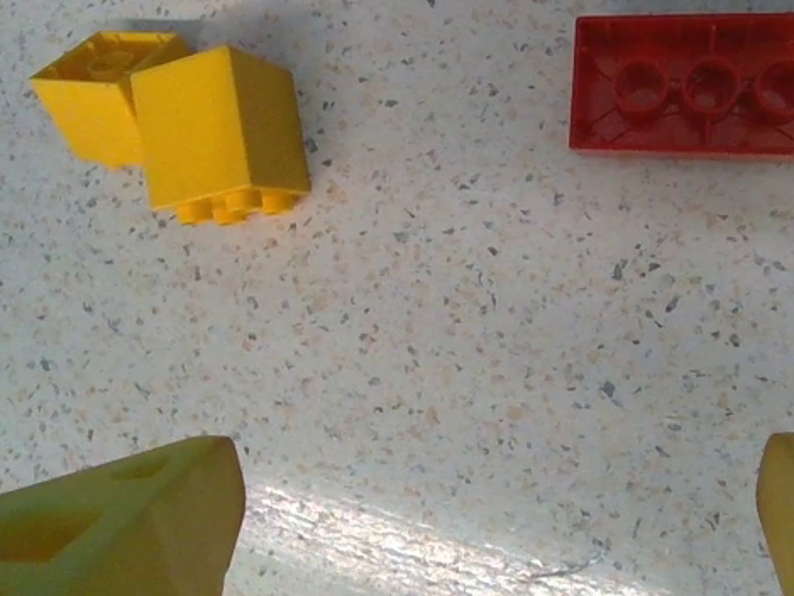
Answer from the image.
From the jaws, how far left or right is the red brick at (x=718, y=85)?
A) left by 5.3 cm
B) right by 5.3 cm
B
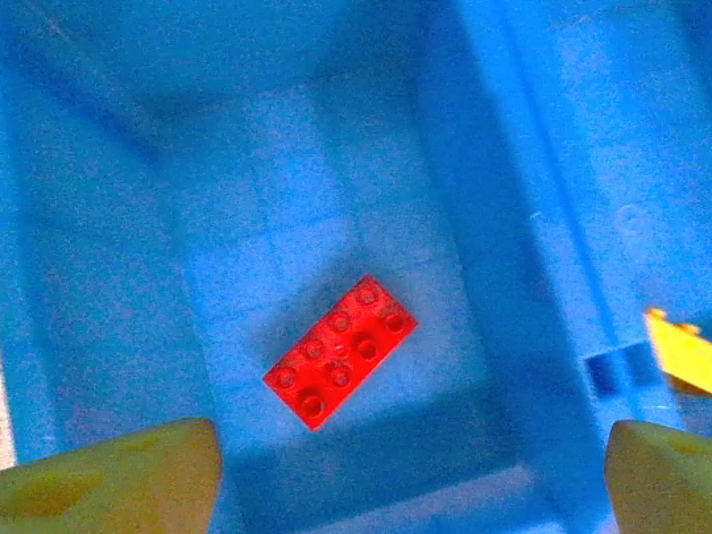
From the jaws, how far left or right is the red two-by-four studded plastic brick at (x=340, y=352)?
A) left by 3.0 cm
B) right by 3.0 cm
A
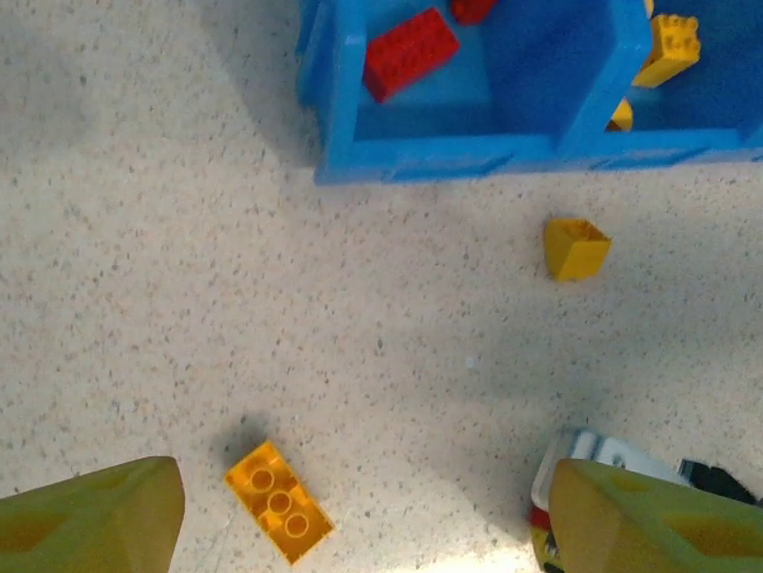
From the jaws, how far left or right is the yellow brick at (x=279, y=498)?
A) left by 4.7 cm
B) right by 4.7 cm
A
